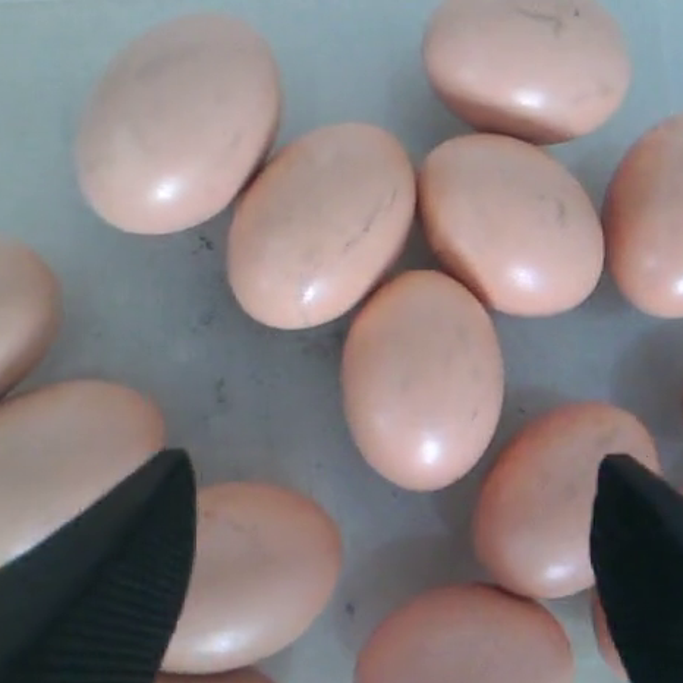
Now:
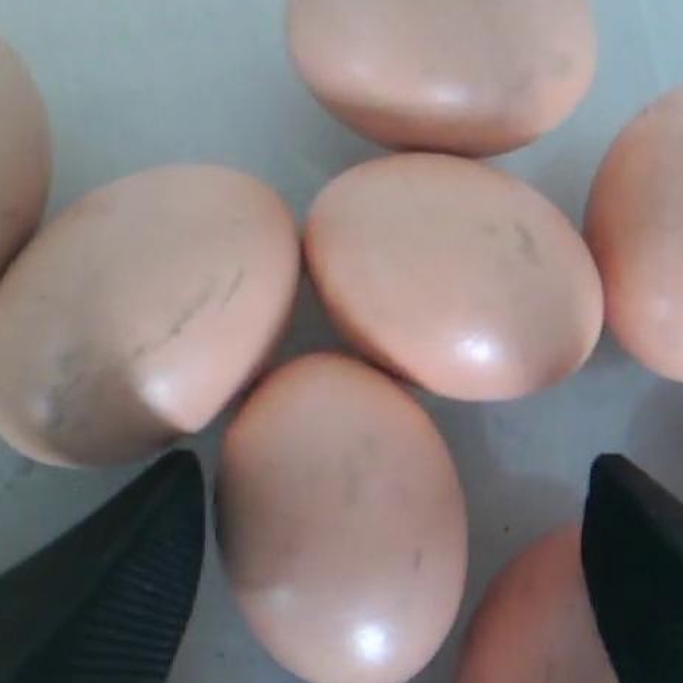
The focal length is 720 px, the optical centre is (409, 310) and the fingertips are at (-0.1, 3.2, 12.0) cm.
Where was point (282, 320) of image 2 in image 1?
[402, 242]
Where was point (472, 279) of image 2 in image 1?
[526, 230]
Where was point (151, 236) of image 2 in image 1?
[338, 169]
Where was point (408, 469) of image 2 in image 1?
[476, 348]
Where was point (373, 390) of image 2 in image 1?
[461, 298]
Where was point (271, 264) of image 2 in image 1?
[403, 200]
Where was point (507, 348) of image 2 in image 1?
[543, 280]
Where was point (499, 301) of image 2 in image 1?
[541, 247]
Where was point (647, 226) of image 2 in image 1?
[646, 206]
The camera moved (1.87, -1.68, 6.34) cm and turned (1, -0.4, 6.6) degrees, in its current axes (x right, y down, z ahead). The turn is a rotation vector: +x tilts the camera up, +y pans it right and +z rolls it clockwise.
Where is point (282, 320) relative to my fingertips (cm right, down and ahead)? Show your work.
Match in image 1: (402, 242)
Lens distortion: small
Without the rotation = (402, 242) rotated by (-1, 0.4, -6.6) degrees = (400, 256)
Shift in x = 400 − 282 = 118 px
Pixels from centre = 400 − 409 = -9 px
Depth = (focal length × move right − pixels from centre × move ahead) / shift = (720 × 1.87 − (-9) × 6.34) / 118 = (1346.4 − (-57.06)) / 118 = 1403.46 / 118 = 11.9 cm
Right of the camera = (x − centre x) × depth / focal length = (282 − 409) × 11.9 / 720 = -2.1 cm
Down from the camera = (y − centre y) × depth / focal length = (320 − 310) × 11.9 / 720 = 0.2 cm
Offset = (right, down, depth) − fingertips = (-2.1, 0.2, 11.9) − (-0.1, 3.2, 12.0) = (-2.0, -3.0, -0.1) cm
Would the fingertips close on that exact spot? no
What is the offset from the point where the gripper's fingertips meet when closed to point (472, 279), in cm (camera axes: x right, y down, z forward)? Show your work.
Match in image 1: (526, 230)
Lens distortion: small
Without the rotation = (526, 230) rotated by (-1, 0.4, -6.6) degrees = (522, 229)
Shift in x = 522 − 472 = 50 px
Pixels from centre = 522 − 409 = 113 px
Depth = (focal length × move right − pixels from centre × move ahead) / shift = (720 × 1.87 − 113 × 6.34) / 50 = (1346.4 − 716.42) / 50 = 629.98 / 50 = 12.6 cm
Right of the camera = (x − centre x) × depth / focal length = (472 − 409) × 12.6 / 720 = 1.1 cm
Down from the camera = (y − centre y) × depth / focal length = (279 − 310) × 12.6 / 720 = -0.5 cm
Offset = (right, down, depth) − fingertips = (1.1, -0.5, 12.6) − (-0.1, 3.2, 12.0) = (1.2, -3.7, 0.6) cm
Would the fingertips close on that exact spot? no
